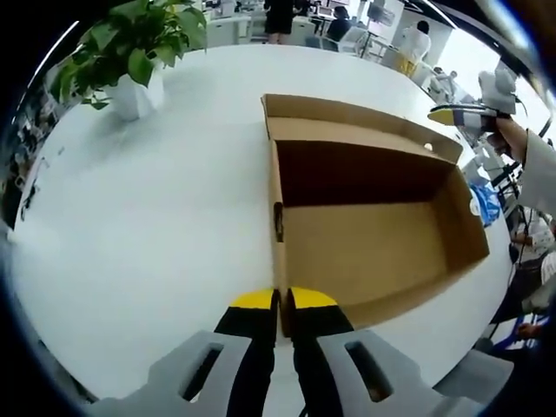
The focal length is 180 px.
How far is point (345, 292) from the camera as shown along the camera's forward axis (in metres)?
0.17

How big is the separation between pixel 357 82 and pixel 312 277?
57.4 centimetres

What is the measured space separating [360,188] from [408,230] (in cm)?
9.6

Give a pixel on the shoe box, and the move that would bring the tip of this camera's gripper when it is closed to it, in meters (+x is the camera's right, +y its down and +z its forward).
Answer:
(365, 230), offset (0.101, -0.021, 0.084)

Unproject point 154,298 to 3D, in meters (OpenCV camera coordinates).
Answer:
(-0.153, 0.107, 0.153)

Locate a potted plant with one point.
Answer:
[130, 52]

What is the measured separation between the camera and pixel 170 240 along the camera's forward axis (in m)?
0.19

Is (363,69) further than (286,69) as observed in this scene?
Yes

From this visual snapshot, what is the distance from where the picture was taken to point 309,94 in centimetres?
36.2

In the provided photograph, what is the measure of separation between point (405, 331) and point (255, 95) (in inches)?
19.37

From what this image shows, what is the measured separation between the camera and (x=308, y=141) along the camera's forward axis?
6.05 inches

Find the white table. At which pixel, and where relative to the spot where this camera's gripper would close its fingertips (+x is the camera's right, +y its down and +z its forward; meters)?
(148, 217), offset (-0.182, -0.036, 0.072)

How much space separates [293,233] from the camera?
0.650ft

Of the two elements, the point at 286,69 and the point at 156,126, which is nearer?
the point at 156,126

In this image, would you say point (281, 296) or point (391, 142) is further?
point (391, 142)

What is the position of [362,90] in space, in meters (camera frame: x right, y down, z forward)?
(0.228, -0.339, 0.422)

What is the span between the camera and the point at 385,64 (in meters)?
2.65

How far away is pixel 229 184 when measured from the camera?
0.760ft

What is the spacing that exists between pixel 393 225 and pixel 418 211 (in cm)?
6.8

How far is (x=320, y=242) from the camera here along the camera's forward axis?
0.20 meters
